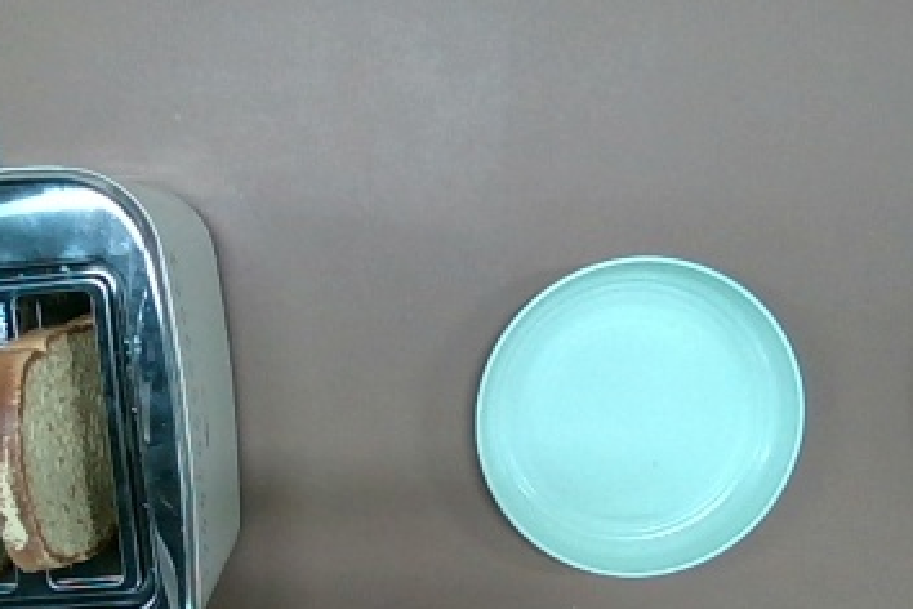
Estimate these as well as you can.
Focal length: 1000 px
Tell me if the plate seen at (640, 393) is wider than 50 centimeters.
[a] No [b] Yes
[a] No

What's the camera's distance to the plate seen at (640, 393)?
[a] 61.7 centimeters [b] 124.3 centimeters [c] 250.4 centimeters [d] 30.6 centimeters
[a] 61.7 centimeters

